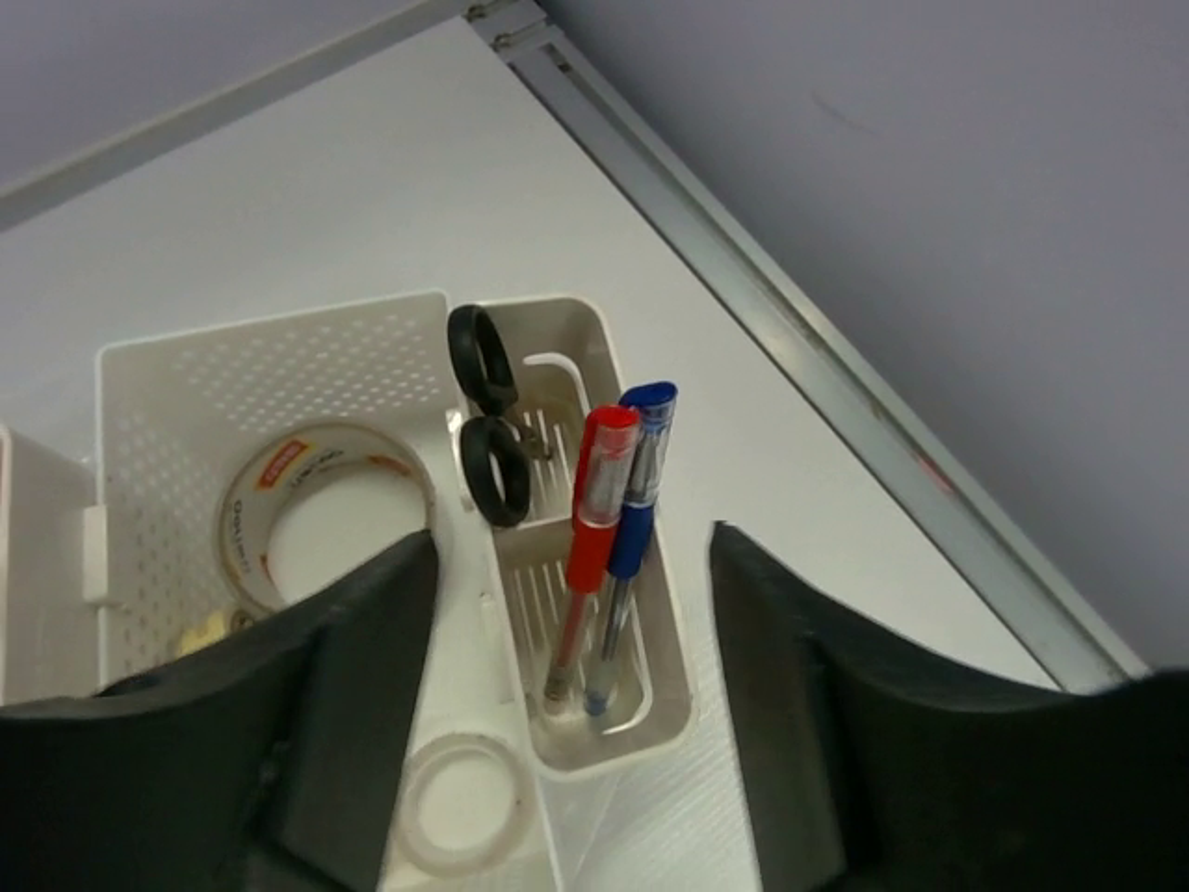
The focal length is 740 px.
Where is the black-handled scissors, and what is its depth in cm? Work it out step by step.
Location: (480, 363)
Edge pixels: (449, 319), (527, 513)
Span in the image = sqrt((527 - 449)^2 + (513 - 319)^2) = 209 px
Real span: about 5.6 cm
Distance = focal length * real span / span in the image = 740 * 5.6 / 209 = 19.8 cm
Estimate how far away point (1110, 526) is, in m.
0.332
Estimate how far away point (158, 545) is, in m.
0.247
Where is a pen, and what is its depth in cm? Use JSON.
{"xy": [654, 400], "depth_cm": 16.5}
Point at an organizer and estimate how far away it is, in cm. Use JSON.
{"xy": [192, 404], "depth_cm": 26.4}
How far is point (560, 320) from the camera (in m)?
0.218
